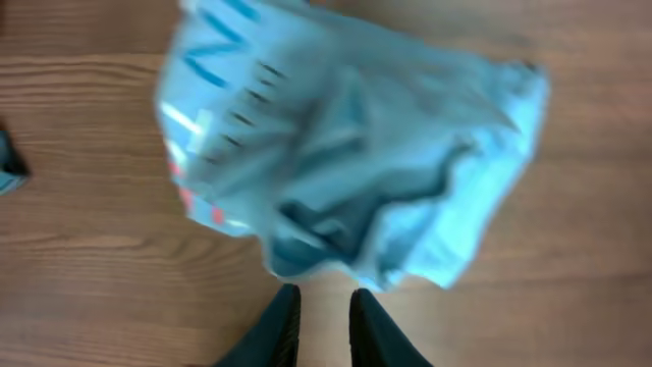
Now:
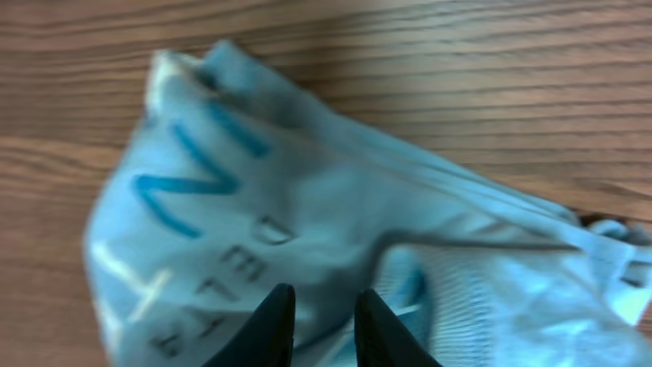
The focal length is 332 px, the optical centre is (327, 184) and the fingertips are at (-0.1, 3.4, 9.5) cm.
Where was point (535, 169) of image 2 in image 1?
[465, 34]
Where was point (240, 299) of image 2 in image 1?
[256, 125]
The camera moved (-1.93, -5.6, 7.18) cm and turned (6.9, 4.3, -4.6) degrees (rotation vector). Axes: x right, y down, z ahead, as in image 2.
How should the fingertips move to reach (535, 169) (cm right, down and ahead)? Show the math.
Match in image 1: (465, 34)
Lens distortion: small
Corrected for the turn = (465, 34) rotated by (-6.9, -4.3, 4.6) degrees = (441, 93)
Shift in x = 441 - 535 = -94 px
Pixels from centre = 441 - 327 = 114 px
Depth = (focal length · move right - pixels from centre · move ahead) / shift = (332 · (-1.93) - 114 · 7.18) / (-94) = (-640.76 - 818.52) / (-94) = -1459.28 / (-94) = 15.5 cm
Right of the camera = (x - centre x) · depth / focal length = (535 - 327) · 15.5 / 332 = 9.7 cm
Down from the camera = (y - centre y) · depth / focal length = (169 - 184) · 15.5 / 332 = -0.7 cm
From the fingertips = (right, down, depth) - fingertips = (9.7, -0.7, 15.5) - (-0.1, 3.4, 9.5) = (9.8, -4.1, 6.0) cm
If I closed now, would that point be between the fingertips? no
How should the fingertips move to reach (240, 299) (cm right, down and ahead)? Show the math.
Match in image 1: (256, 125)
Lens distortion: small
Corrected for the turn = (256, 125) rotated by (-6.9, -4.3, 4.6) degrees = (234, 158)
Shift in y = 158 - 299 = -141 px
Pixels from centre = 158 - 184 = -26 px
Depth = (focal length · move down - pixels from centre · move ahead) / shift = (332 · (-5.6) - (-26) · 7.18) / (-141) = (-1859.2 - (-186.68)) / (-141) = -1672.52 / (-141) = 11.9 cm
Right of the camera = (x - centre x) · depth / focal length = (240 - 327) · 11.9 / 332 = -3.1 cm
Down from the camera = (y - centre y) · depth / focal length = (299 - 184) · 11.9 / 332 = 4.1 cm
From the fingertips = (right, down, depth) - fingertips = (-3.1, 4.1, 11.9) - (-0.1, 3.4, 9.5) = (-3.0, 0.7, 2.4) cm
If I closed now, would that point be between the fingertips? no
